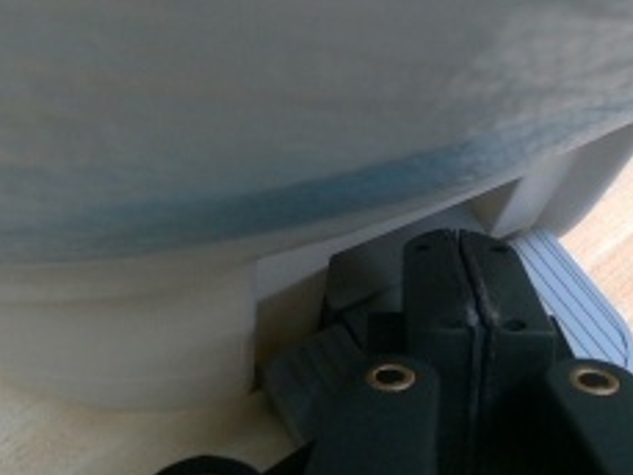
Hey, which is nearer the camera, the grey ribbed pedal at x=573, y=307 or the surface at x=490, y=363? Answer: surface at x=490, y=363
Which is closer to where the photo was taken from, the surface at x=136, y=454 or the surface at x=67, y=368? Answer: surface at x=67, y=368
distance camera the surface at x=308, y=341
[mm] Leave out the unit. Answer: 95
